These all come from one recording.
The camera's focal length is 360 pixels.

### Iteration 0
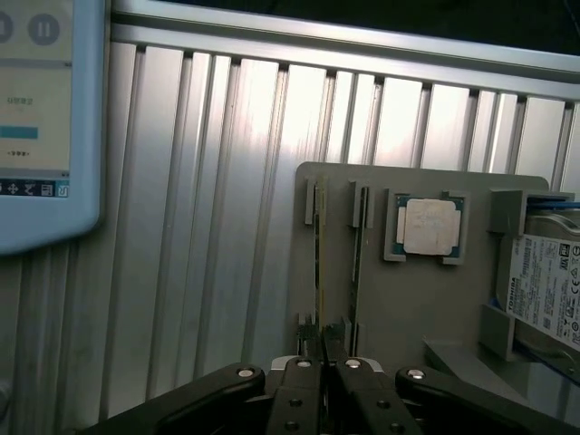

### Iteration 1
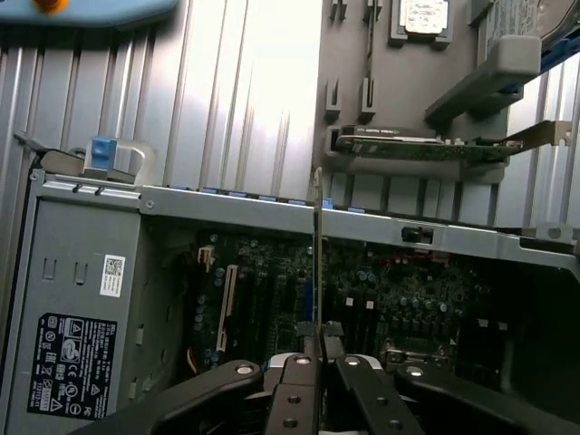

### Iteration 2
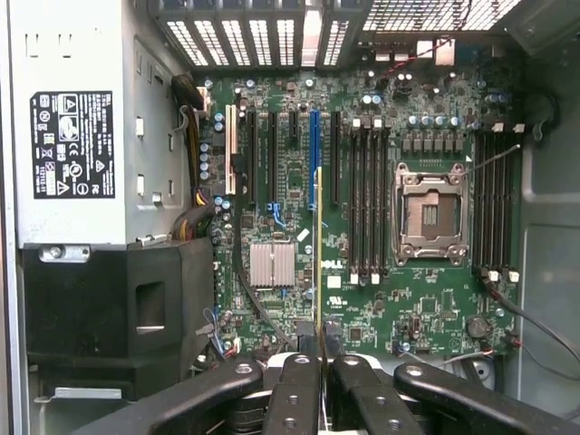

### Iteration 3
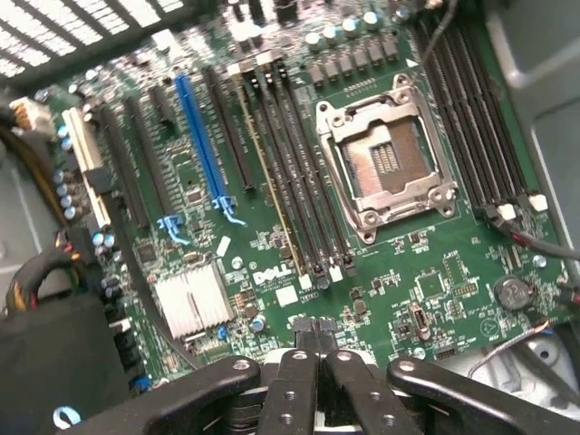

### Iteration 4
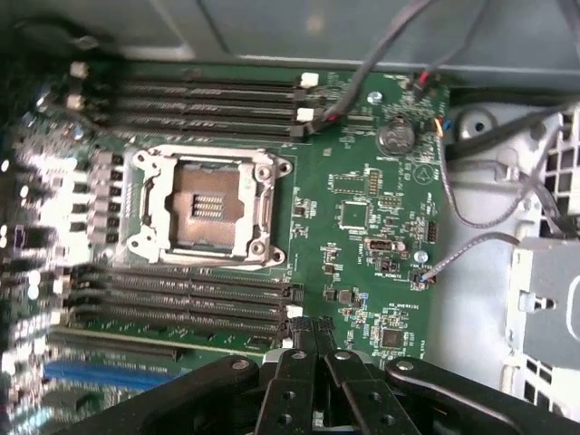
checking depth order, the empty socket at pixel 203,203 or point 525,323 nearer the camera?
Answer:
Point 525,323.
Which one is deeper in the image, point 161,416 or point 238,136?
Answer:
Point 238,136.
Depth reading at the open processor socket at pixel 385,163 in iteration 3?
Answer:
242mm.
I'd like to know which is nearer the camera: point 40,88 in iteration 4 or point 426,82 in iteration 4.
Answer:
Point 426,82 in iteration 4.
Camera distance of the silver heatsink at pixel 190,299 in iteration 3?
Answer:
247mm.
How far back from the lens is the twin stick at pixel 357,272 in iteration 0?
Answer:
283mm.
